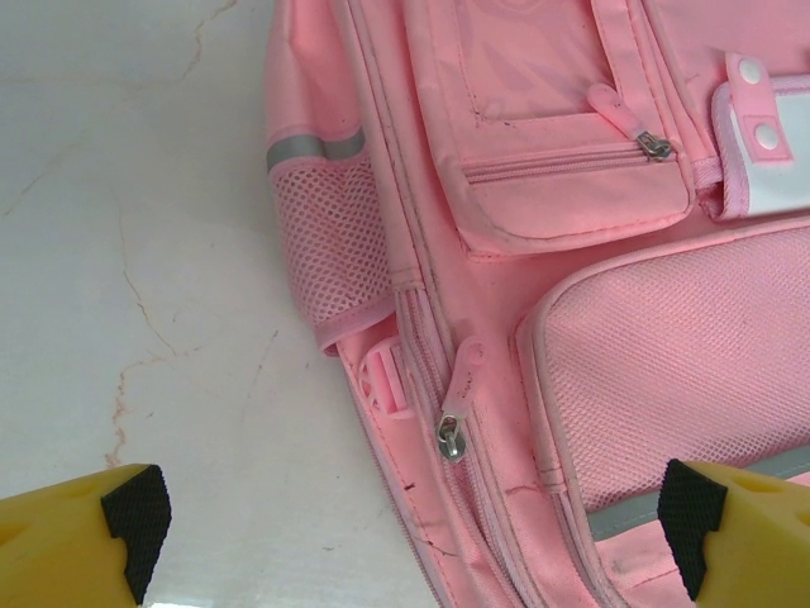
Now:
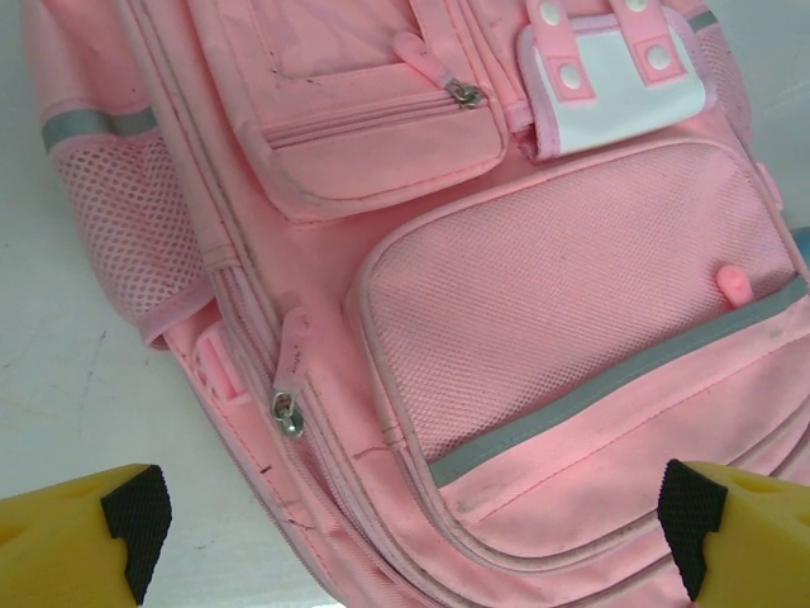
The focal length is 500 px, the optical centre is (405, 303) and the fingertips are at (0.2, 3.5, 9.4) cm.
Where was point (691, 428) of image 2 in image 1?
out of view
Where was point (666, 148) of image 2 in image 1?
out of view
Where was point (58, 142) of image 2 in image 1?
[282, 161]
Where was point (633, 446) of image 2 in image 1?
out of view
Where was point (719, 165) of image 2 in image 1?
out of view
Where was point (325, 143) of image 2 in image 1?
[517, 183]
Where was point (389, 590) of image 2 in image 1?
out of view
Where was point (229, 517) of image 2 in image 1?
[358, 526]
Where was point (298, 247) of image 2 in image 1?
[474, 278]
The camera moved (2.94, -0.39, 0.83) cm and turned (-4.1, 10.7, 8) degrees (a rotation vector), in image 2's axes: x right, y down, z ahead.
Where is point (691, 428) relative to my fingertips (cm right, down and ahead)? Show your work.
Match in image 1: out of view, so can't triangulate
Depth ≈ 21.7 cm
Right of the camera ≈ 12.6 cm
Down from the camera ≈ 5.5 cm
From the fingertips = (right, down, depth) - fingertips = (12.6, 5.5, 21.7) - (0.2, 3.5, 9.4) = (12.4, 2.0, 12.3) cm
Between the fingers? no
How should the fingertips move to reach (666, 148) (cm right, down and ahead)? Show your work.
Match in image 1: out of view, so can't triangulate
Depth ≈ 24.2 cm
Right of the camera ≈ 12.8 cm
Down from the camera ≈ -7.6 cm
From the fingertips = (right, down, depth) - fingertips = (12.8, -7.6, 24.2) - (0.2, 3.5, 9.4) = (12.6, -11.1, 14.8) cm
Between the fingers? no
